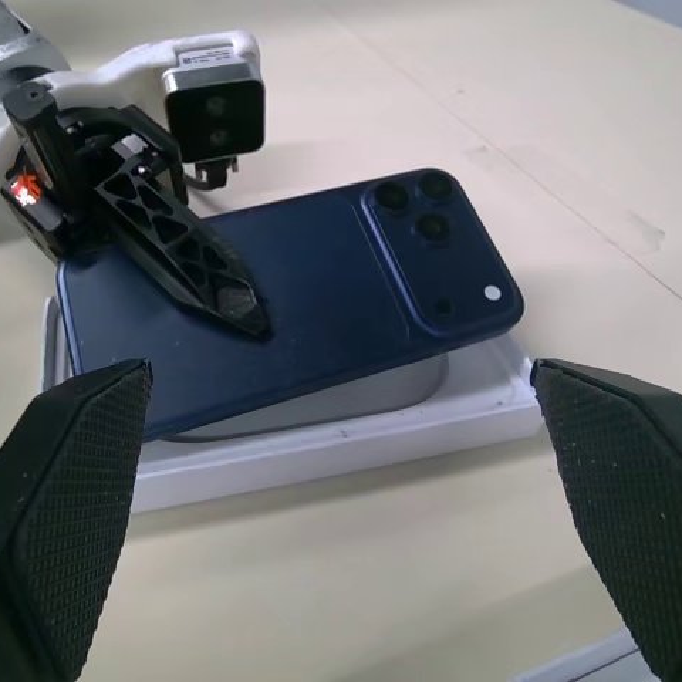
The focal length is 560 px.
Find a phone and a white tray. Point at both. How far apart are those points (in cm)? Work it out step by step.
Phone: at (381, 273), depth ≈ 21.3 cm
White tray: at (482, 404), depth ≈ 22.0 cm
Gap in the image plane ≈ 6.5 cm
Depth gap = 22.0 - 21.3 = 0.7 cm
Total distance = sqrt(gap in the image plane^2 + depth gap^2) = sqrt(6.5^2 + 0.7^2) = 6.5 cm
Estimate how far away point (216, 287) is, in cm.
19.1
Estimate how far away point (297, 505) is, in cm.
19.6
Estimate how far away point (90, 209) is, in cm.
19.5
